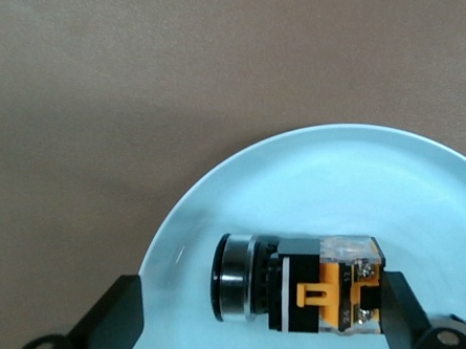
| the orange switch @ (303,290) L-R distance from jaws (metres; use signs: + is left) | -0.015 |
